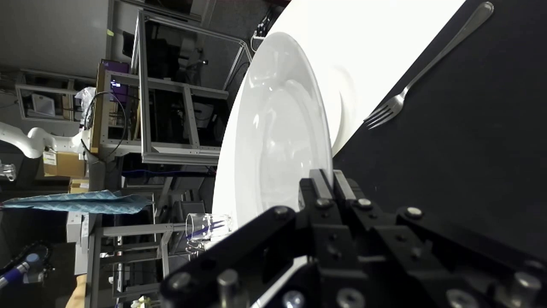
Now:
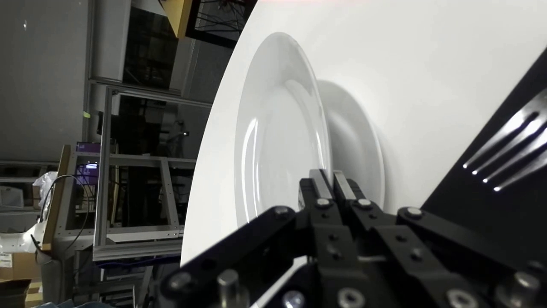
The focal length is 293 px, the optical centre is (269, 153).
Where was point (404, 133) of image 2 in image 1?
[353, 103]
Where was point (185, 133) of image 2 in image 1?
[204, 62]
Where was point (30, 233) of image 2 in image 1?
[80, 138]
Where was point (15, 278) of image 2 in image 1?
[58, 174]
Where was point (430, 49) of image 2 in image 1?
[369, 68]
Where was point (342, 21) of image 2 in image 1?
[340, 37]
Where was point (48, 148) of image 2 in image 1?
[74, 62]
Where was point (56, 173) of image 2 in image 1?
[94, 88]
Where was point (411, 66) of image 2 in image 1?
[361, 73]
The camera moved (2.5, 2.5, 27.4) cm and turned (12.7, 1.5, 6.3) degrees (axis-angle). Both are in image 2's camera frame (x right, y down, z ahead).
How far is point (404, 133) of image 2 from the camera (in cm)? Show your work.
Same point in image 1: (353, 103)
Lens distortion: small
With the camera's turn undone = (353, 103) rotated by (-12.7, -1.5, -6.3) degrees = (341, 160)
Parallax in x = 341 − 404 = -63 px
Pixels from centre = 341 − 269 = 72 px
Depth = (focal length × move right − pixels from centre × move ahead) ÷ parallax = (293 × 2.5 − 72 × 27.4) ÷ (-63) = (732.5 − 1972.8) ÷ (-63) = -1240.3 ÷ (-63) = 19.7 cm
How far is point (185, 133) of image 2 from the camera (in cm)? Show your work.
Same point in image 1: (204, 62)
Lens distortion: small
With the camera's turn undone = (204, 62) rotated by (-12.7, -1.5, -6.3) degrees = (193, 137)
Parallax in x = 193 − 185 = 8 px, too small to triangulate
Depth ≈ 364.6 cm
